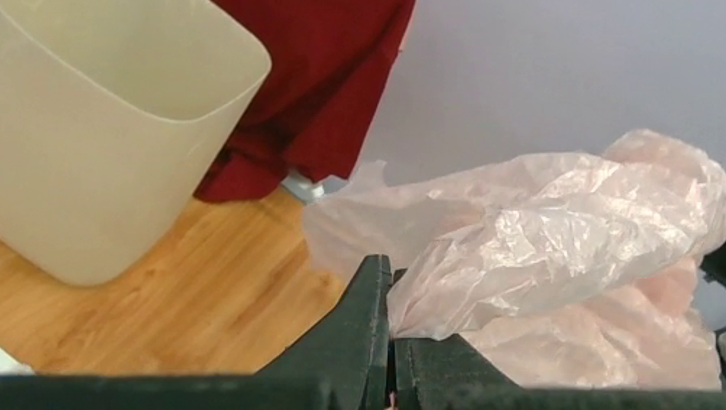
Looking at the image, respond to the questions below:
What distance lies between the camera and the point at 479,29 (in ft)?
2.579

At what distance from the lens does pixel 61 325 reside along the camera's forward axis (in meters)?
0.626

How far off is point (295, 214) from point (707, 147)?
0.555m

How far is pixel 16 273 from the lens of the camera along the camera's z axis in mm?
639

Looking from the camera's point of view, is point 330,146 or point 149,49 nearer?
point 149,49

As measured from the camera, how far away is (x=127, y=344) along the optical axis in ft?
2.130

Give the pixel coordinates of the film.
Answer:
[557,236]

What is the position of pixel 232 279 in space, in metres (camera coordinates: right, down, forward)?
(-0.159, 0.090, 0.773)

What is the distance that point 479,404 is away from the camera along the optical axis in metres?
0.033

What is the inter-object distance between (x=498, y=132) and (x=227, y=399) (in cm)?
83.8

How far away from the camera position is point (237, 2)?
0.669m

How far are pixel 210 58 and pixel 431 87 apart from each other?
30.9 cm

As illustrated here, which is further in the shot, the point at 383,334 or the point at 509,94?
the point at 509,94

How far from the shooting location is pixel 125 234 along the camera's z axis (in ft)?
2.020

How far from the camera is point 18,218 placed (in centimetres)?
61.1

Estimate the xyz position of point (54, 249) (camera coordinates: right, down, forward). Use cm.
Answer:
(-30.0, 4.3, 62.0)

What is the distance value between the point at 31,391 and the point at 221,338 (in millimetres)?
704

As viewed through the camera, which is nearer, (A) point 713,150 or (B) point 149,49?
(B) point 149,49
